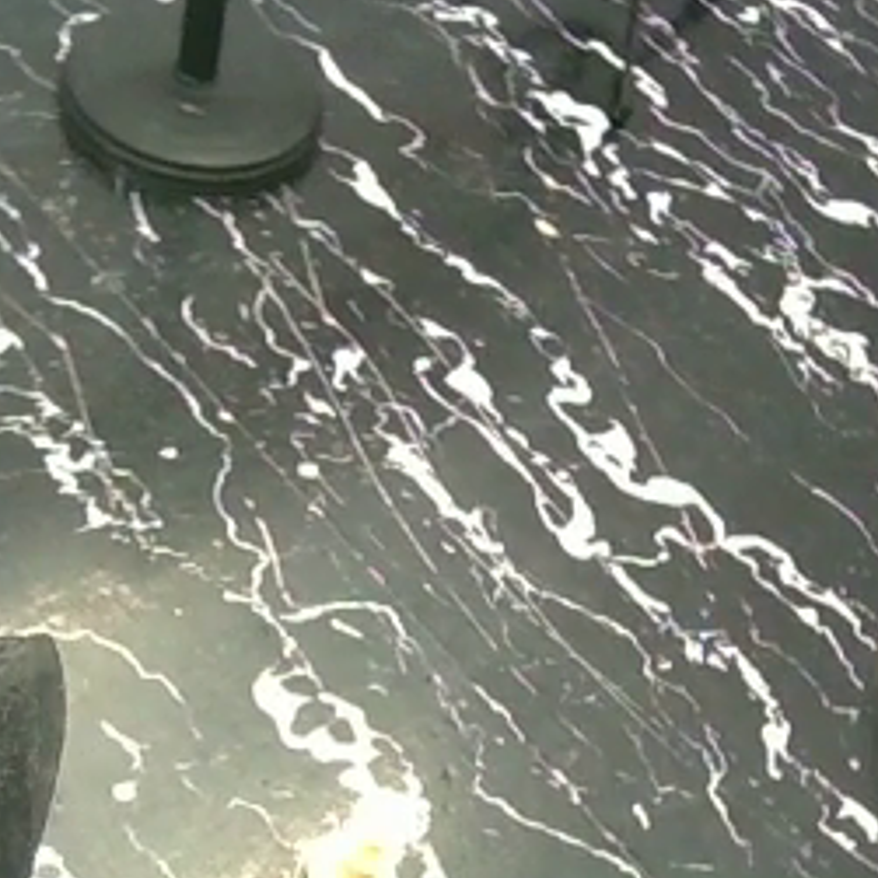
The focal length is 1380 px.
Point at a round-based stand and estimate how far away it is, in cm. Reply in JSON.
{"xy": [243, 131], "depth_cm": 56.7}
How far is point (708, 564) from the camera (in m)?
0.515
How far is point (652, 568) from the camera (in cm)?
50.7
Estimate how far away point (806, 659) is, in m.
0.502
